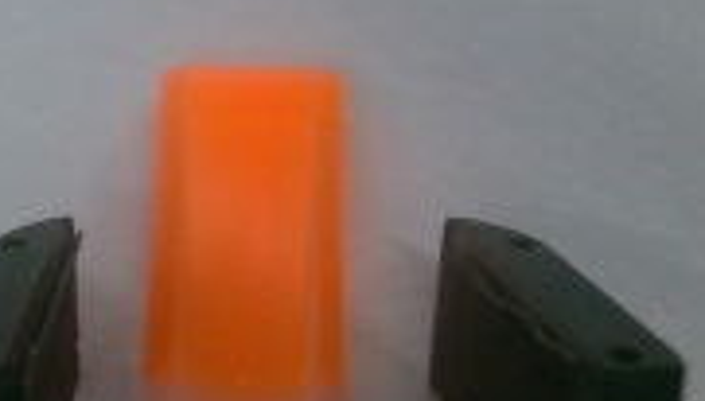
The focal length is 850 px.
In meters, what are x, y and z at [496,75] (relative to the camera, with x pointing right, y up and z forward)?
(0.019, 0.017, 0.125)

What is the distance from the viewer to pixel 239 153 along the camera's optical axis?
0.10m

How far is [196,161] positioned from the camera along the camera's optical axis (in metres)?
0.10

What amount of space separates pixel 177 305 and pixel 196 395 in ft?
0.04

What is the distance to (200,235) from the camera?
101 millimetres

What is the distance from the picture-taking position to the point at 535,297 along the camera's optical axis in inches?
3.21

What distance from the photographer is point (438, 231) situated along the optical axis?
0.12 metres

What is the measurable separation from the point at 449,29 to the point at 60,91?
0.183ft

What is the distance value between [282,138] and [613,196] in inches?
1.86

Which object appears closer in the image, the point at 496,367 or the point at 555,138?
the point at 496,367

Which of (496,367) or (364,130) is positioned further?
(364,130)

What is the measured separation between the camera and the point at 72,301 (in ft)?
0.28

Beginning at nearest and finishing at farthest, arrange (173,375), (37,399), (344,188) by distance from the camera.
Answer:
(37,399), (173,375), (344,188)

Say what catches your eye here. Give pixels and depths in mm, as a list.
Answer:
- orange highlighter (251, 247): 101 mm

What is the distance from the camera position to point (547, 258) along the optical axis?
9.0 centimetres

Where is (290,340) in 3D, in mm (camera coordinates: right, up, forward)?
(-7, -16, 99)

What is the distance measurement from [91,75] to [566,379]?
3.00 inches

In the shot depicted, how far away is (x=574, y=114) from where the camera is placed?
0.12m
